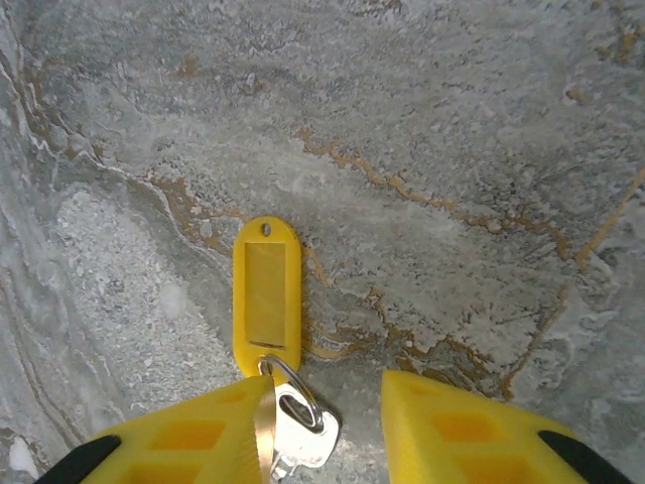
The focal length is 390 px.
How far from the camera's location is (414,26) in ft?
0.302

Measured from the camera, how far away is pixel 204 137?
0.120 meters

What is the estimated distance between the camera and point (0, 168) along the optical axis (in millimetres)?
166

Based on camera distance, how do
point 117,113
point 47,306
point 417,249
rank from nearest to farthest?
point 417,249 → point 117,113 → point 47,306

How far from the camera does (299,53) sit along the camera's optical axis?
105 millimetres

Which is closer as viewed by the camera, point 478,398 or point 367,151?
point 478,398

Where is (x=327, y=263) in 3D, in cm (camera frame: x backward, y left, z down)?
(-10.7, -0.1, 0.6)

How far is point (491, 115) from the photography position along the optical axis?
0.285 feet

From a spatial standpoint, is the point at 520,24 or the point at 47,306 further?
the point at 47,306

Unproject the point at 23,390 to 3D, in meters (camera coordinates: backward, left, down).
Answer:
(-0.174, 0.134, 0.066)

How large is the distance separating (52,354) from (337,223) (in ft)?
0.459

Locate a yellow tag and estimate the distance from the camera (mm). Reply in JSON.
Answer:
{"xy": [267, 300], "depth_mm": 114}

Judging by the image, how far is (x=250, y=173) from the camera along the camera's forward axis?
0.375ft

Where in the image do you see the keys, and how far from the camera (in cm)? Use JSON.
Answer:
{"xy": [300, 432], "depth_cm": 11.4}

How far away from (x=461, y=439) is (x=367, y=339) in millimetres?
36

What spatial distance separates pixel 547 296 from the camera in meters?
0.085

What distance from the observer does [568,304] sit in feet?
0.275

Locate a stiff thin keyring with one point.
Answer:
[292, 388]

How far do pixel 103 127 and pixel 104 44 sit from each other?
0.028 meters

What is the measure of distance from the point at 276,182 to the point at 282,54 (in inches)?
1.36
